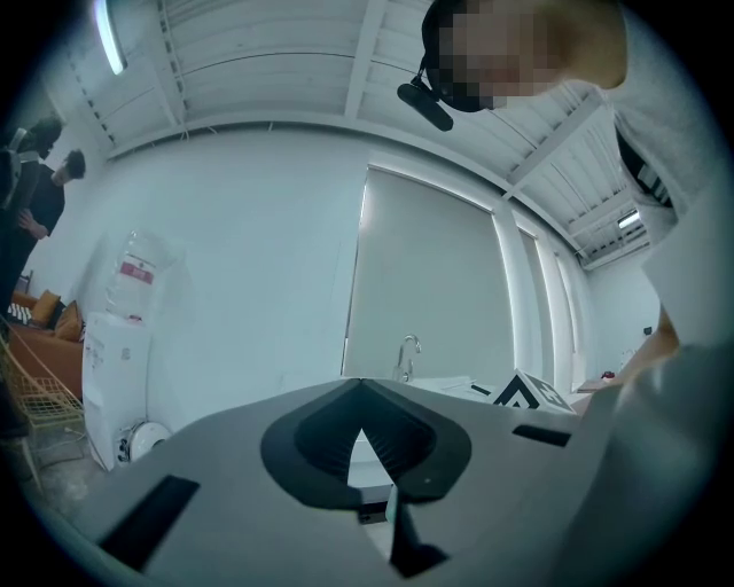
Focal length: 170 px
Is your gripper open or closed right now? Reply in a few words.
It looks partly open.
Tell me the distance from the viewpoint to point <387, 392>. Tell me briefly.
The picture puts point <387, 392> at a depth of 9.0 cm.
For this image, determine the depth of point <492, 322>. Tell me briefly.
Point <492, 322> sits 127.3 cm from the camera.
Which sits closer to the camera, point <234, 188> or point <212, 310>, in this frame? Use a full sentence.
The nearer to the camera, of point <234, 188> and point <212, 310>, is point <212, 310>.
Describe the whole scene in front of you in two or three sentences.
I'm in a pale-walled room with a beamed ceiling and tall windows covered by blinds, with a curved metal tap near the centre. A person wearing a dark cap leans in from the upper right, and other people stand at the far left near an orange-brown sofa and a wire-style chair. A white water dispenser with a large bottle on top stands against the wall on the left, and my gripper fills the bottom of the view.
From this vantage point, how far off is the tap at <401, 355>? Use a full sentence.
Seen from the camera, the tap at <401, 355> lies at a depth of 78.8 cm.
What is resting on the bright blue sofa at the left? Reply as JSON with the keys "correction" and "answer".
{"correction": "The sofa at the left is orange-brown, not bright blue.", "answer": "cushions"}
